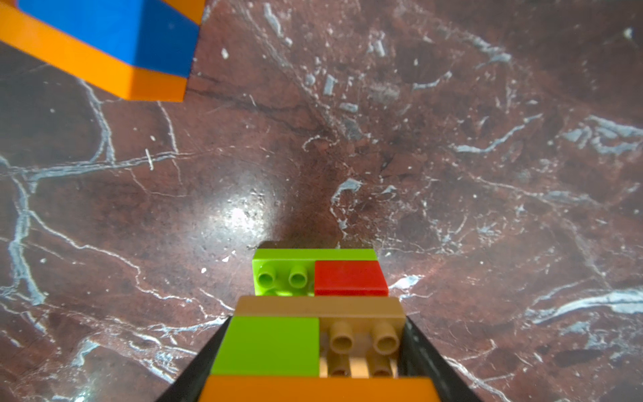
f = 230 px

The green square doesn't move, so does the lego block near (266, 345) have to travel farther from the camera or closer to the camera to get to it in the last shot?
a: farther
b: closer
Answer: a
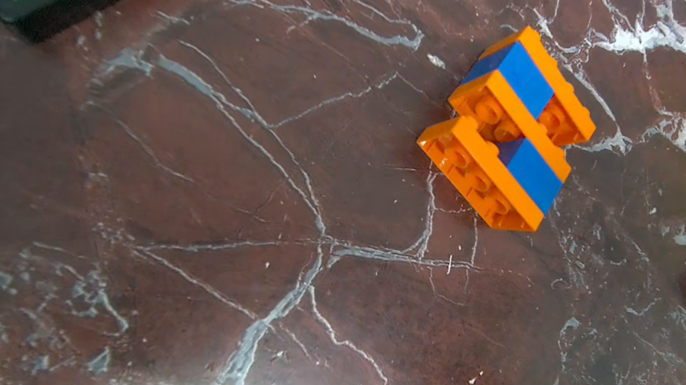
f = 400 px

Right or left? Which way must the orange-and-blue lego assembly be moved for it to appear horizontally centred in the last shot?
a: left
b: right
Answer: a
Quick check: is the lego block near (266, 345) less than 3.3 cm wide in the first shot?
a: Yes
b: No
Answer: a
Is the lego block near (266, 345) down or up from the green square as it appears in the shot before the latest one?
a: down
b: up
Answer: a
